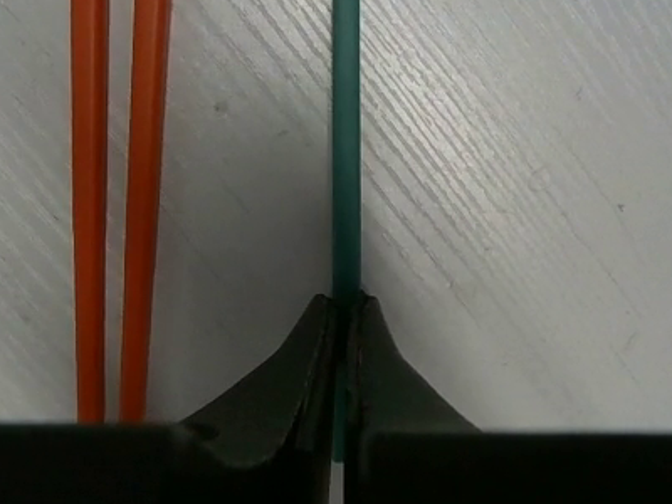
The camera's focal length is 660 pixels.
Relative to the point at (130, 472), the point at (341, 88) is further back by 107 mm.
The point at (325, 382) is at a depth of 94 mm.
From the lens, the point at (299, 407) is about 85 mm away.
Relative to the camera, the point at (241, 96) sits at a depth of 141 mm.
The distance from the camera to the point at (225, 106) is 141 mm.
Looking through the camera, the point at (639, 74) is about 144 mm away.
